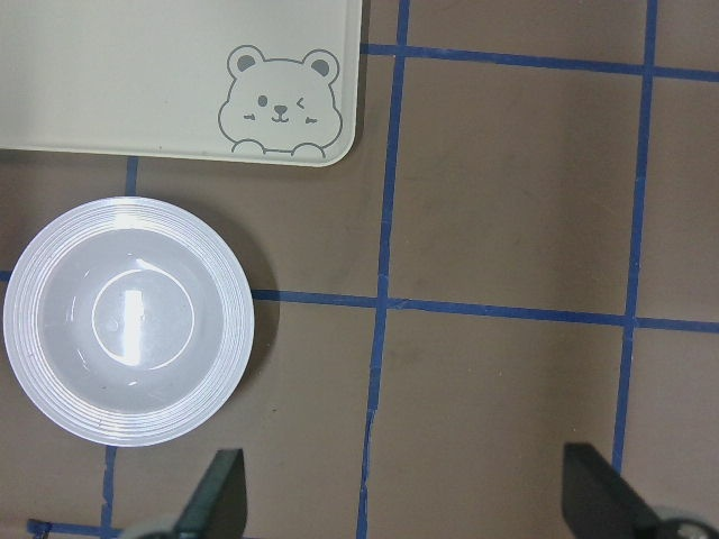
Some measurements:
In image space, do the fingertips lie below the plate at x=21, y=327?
Yes.

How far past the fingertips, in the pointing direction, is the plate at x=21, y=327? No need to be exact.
30 cm.

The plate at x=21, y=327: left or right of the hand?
Left.

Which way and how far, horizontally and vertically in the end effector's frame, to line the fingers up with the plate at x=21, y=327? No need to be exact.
Left 32 cm, then down 3 cm.

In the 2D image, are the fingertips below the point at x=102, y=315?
Yes.

